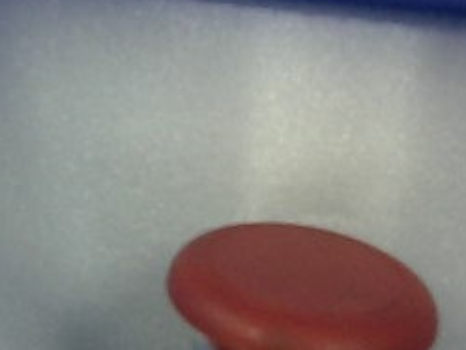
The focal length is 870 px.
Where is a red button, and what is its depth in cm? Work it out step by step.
Location: (309, 306)
Edge pixels: (174, 304), (433, 304)
Size in pixels = 433 - 174 = 259 px
Actual size: about 4.0 cm
Distance from the camera = focal length * actual size / size in pixels = 870 * 4.0 / 259 = 13.4 cm
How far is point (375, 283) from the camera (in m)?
0.137
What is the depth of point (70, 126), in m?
0.152
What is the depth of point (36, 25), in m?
0.148
